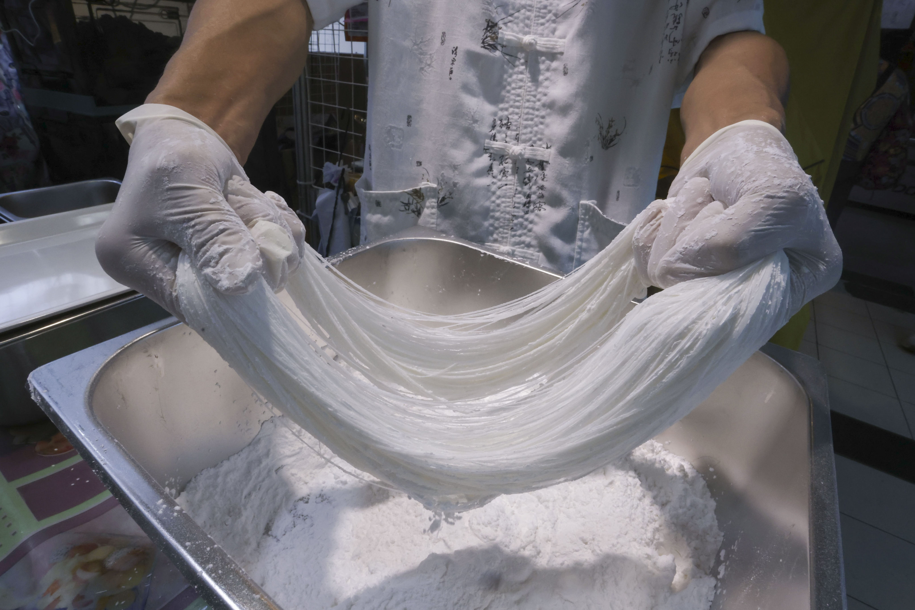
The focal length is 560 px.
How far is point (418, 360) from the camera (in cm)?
45.5
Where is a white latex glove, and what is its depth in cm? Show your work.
Position in the image: (192, 212)
Edge pixels: (117, 124), (282, 285)
Size in the image = sqrt((282 - 117)^2 + (285 - 124)^2) = 231 px
Real size: about 13.5 cm
Distance from the camera = focal length * real size / size in the image = 560 * 13.5 / 231 = 32.7 cm
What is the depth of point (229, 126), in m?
0.425
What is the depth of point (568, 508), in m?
0.462
